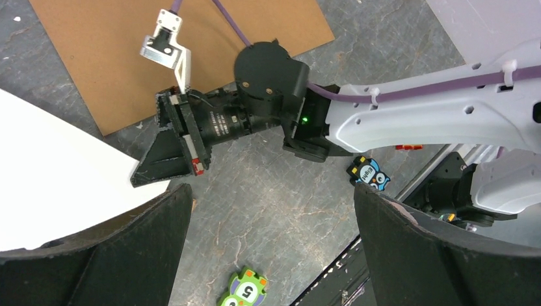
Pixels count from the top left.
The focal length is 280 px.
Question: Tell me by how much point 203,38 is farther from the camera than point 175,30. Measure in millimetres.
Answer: Roughly 146 mm.

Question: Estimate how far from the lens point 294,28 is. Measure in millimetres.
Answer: Maybe 481 mm.

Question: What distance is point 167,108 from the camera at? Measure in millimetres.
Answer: About 299 mm.

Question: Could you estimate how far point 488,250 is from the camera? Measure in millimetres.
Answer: I'd say 61 mm.

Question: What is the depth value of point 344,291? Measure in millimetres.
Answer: Approximately 456 mm.

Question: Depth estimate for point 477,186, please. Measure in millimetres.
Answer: About 379 mm from the camera.

